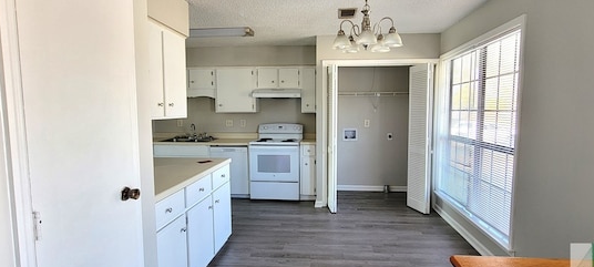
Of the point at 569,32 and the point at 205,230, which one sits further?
the point at 205,230

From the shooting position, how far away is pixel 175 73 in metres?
2.20

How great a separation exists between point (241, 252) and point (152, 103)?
1605 millimetres

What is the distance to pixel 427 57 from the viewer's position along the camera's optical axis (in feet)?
11.2

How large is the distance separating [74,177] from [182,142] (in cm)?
322

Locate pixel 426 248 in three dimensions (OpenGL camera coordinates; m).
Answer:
(1.26, -1.11, -2.67)

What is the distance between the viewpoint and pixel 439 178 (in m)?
3.45

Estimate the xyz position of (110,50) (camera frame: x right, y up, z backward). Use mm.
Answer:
(-829, 373, -1265)

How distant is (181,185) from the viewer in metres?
1.92

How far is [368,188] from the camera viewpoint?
4.50 metres

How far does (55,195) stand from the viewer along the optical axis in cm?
106

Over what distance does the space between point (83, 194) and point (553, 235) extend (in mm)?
2561

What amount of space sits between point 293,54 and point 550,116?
3.26 metres

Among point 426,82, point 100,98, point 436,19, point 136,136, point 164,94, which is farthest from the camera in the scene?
point 426,82

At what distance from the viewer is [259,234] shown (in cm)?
306

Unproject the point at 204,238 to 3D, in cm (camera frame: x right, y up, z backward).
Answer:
(-73, -84, -229)

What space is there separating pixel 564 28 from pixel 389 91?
2.72 m

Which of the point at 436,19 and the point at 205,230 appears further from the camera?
the point at 436,19

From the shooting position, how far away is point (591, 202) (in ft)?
4.62

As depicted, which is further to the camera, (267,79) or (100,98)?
(267,79)

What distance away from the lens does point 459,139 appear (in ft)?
9.65

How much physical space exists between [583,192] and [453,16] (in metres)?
1.98

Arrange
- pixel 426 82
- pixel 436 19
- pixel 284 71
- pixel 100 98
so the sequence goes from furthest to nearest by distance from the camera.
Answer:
pixel 284 71 > pixel 426 82 > pixel 436 19 > pixel 100 98
